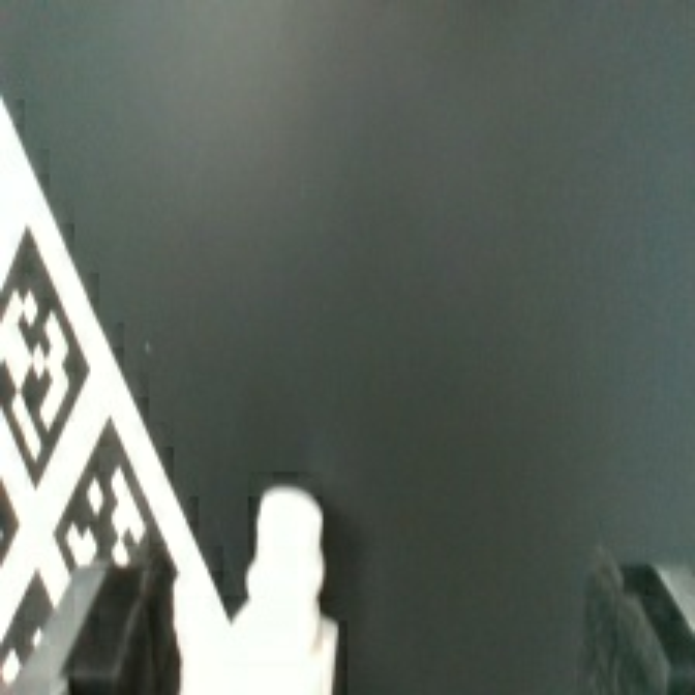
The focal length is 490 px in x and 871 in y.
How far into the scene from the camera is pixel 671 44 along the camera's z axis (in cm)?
13.0

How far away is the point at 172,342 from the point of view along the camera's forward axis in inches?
7.38

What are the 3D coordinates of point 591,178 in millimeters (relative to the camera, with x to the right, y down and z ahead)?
(67, -26, 138)

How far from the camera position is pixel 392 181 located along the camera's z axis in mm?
156

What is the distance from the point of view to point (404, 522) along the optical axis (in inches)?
6.35

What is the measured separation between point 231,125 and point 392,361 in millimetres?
74

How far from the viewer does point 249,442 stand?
0.587ft

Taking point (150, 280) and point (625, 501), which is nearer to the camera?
point (625, 501)

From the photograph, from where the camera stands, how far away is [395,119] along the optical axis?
15.5 centimetres

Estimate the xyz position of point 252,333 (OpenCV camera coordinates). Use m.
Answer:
(-0.036, -0.002, 0.176)

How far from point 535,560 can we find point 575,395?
0.100 ft

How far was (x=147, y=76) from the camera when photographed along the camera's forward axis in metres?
0.18

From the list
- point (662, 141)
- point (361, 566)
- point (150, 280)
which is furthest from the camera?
point (150, 280)

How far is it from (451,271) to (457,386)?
20mm

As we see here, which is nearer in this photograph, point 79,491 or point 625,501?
point 625,501

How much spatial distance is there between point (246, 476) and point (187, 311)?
4.1 centimetres

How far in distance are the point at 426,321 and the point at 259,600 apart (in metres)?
0.07

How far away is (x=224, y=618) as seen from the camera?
0.614 feet

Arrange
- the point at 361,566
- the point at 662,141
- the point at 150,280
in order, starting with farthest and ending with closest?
1. the point at 150,280
2. the point at 361,566
3. the point at 662,141

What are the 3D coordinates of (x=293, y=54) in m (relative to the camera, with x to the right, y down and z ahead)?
(-0.020, -0.054, 0.165)

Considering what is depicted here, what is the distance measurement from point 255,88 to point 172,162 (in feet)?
0.12

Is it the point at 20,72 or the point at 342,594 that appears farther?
the point at 20,72

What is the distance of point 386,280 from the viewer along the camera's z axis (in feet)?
0.52
